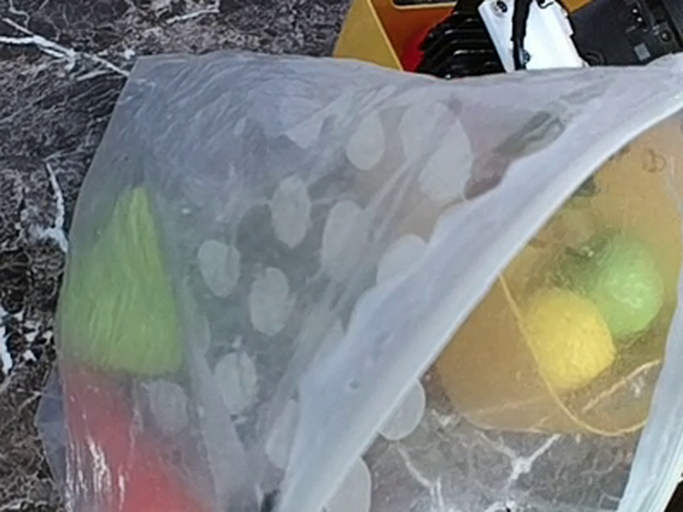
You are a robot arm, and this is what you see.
Question: What's the camera depth reading for the point at (x=40, y=40)? Give it in meters. Just the number.
Answer: 0.347

Question: Depth to the point at (x=0, y=190), please. Give it in meters. Just the number.
Answer: 0.309

Question: Range to the point at (x=12, y=437)? Give it in meters. Just the number.
Answer: 0.272

Question: Distance of the point at (x=633, y=49) from the lens? Give it in meters. Just the number.
Answer: 0.260

Question: Now determine: the point at (x=2, y=495) or the point at (x=56, y=33), which is farther from the camera?
Answer: point at (x=56, y=33)

Question: Would you say the point at (x=152, y=19) lies more than 0.2 meters from where the camera is? True or false?
Answer: true

